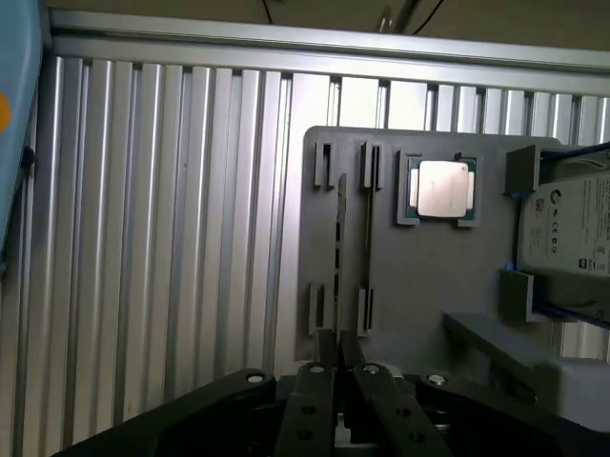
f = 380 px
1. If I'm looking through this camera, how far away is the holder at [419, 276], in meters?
0.293 meters
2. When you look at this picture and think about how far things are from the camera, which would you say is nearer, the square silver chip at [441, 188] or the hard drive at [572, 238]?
the hard drive
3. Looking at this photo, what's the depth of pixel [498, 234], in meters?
0.294 meters
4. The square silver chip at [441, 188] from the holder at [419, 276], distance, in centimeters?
7.0 centimeters
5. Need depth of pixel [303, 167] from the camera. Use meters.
0.293 meters
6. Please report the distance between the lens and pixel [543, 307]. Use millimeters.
258 millimeters
